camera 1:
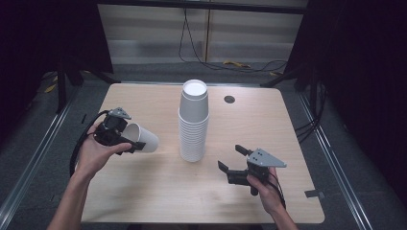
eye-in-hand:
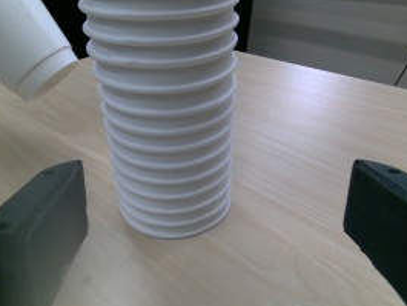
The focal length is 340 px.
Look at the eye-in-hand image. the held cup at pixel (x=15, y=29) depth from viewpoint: 0.245 m.
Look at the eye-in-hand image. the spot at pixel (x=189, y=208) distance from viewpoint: 0.218 m.
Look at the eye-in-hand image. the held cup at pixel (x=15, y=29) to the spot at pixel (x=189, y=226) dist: 0.196 m.
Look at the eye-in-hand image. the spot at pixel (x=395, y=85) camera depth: 1.453 m.
